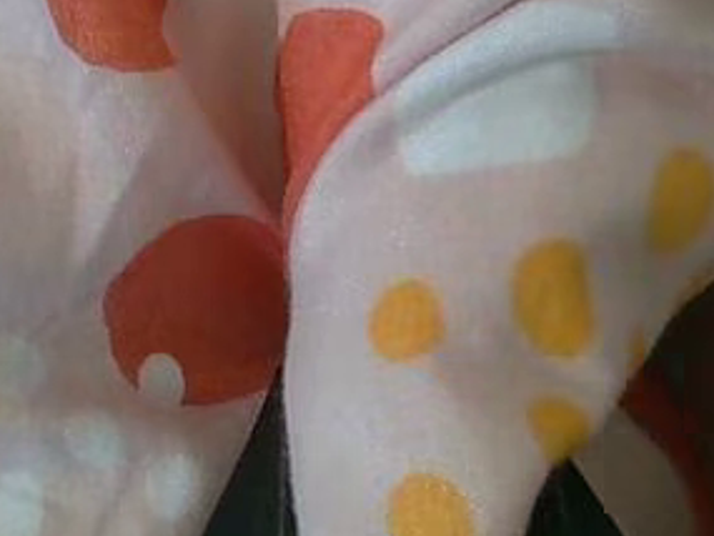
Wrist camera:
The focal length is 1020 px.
So how far away from us is pixel (351, 156) in this picture? Use a full sentence.
The distance from the camera to pixel (351, 156) is 7.5 cm.
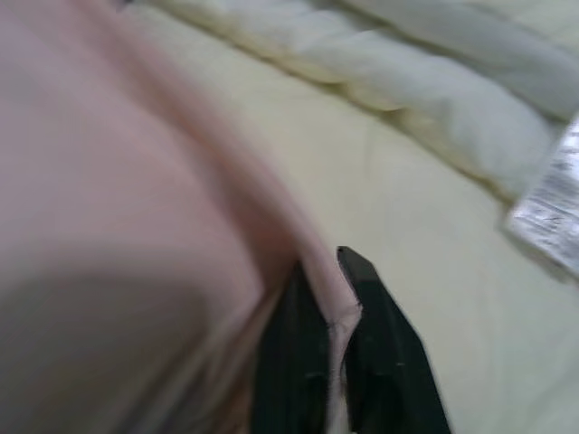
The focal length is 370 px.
So how far away from us is pixel (431, 278) in this picture? Use a full sentence.
The distance from the camera to pixel (431, 278) is 16.7 cm.
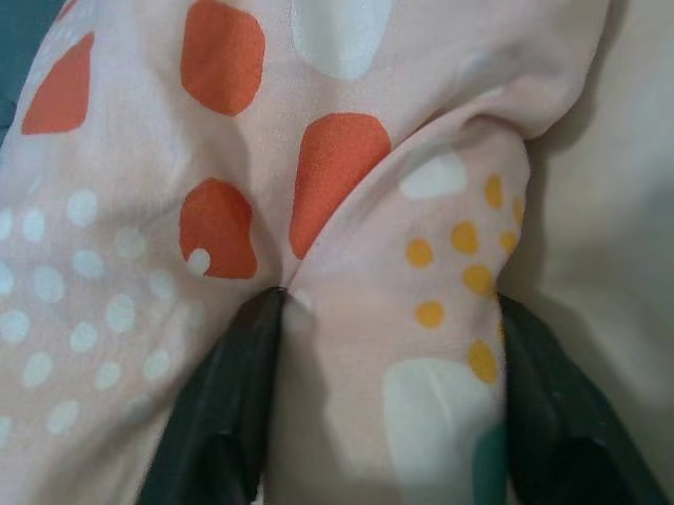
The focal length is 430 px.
So how far away from us is pixel (557, 348) in this picture? Use a full sentence.
The distance from the camera to pixel (557, 348) is 7.9 cm.
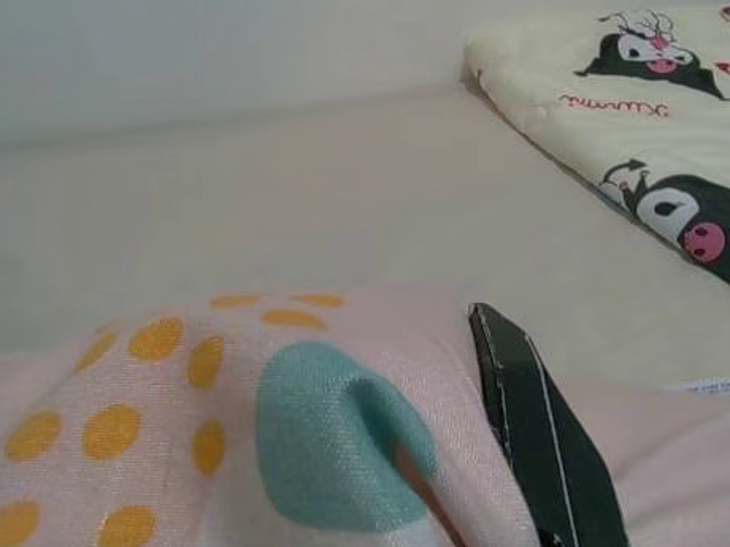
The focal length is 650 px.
So how far away from us is pixel (657, 248) in this picture? Use a full sentence.
The distance from the camera to pixel (657, 248) is 71.0 cm.
